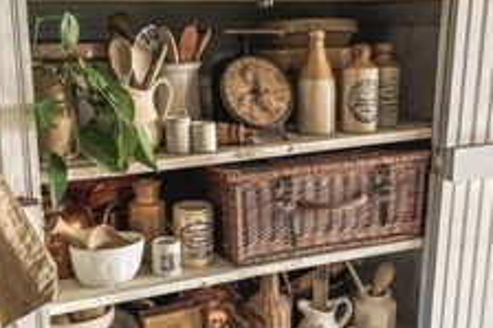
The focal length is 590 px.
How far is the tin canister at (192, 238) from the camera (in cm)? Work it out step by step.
Endpoints: (192, 200), (193, 267)
Actual size ≈ 13.3 cm
Apparent size = √((193 - 192)² + (267 - 200)²) = 67 px
Distance = focal length · actual size / apparent size = 590 · 13.3 / 67 = 117.1 cm
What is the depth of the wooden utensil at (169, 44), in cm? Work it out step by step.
Endpoints: (162, 26), (177, 63)
Actual size ≈ 7.4 cm
Apparent size = √((177 - 162)² + (63 - 26)²) = 40 px
Distance = focal length · actual size / apparent size = 590 · 7.4 / 40 = 109.2 cm
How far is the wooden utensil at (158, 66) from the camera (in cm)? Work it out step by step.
Endpoints: (164, 44), (150, 87)
Actual size ≈ 8.1 cm
Apparent size = √((164 - 150)² + (87 - 44)²) = 45 px
Distance = focal length · actual size / apparent size = 590 · 8.1 / 45 = 106.2 cm
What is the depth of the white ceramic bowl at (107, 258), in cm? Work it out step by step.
Endpoints: (71, 263), (145, 247)
Actual size ≈ 13.6 cm
Apparent size = √((145 - 71)² + (263 - 247)²) = 76 px
Distance = focal length · actual size / apparent size = 590 · 13.6 / 76 = 105.6 cm
